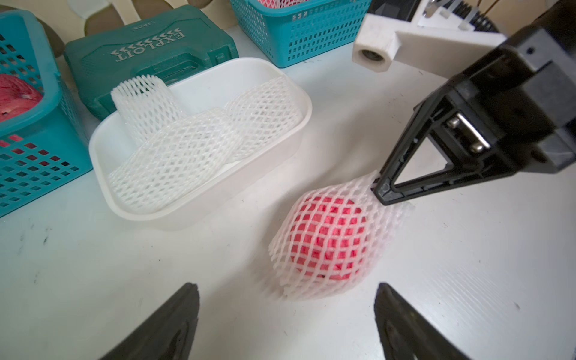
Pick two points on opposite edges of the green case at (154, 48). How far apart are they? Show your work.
Real span ≈ 23.5 cm
Edge pixels: (76, 84), (212, 22)
Span in pixels = sqrt((212 - 76)^2 + (84 - 22)^2) = 149 px
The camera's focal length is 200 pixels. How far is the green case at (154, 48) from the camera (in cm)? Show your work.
Distance = focal length * real span / span in pixels = 200 * 23.5 / 149 = 31.5 cm
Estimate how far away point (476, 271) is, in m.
0.217
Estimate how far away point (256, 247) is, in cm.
22.8
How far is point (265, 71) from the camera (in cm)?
30.1
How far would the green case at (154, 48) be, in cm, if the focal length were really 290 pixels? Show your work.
Distance = focal length * real span / span in pixels = 290 * 23.5 / 149 = 45.7 cm
